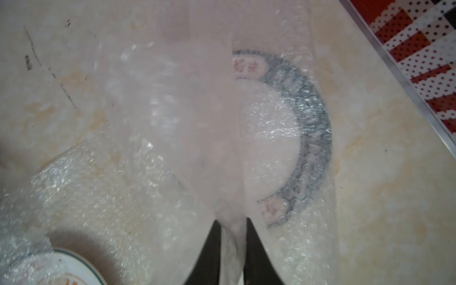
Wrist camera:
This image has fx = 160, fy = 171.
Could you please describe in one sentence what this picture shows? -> A gripper with dark fingers is holding clear bubble wrap over a patterned plate on a beige surface, with part of another plate at the lower left and a red and white patterned item at the upper right.
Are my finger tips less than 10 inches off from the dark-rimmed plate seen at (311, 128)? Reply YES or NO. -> YES
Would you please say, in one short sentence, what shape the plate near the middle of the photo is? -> The plate is round.
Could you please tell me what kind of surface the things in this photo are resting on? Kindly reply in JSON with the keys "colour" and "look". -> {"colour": "beige", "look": "smooth and faintly mottled"}
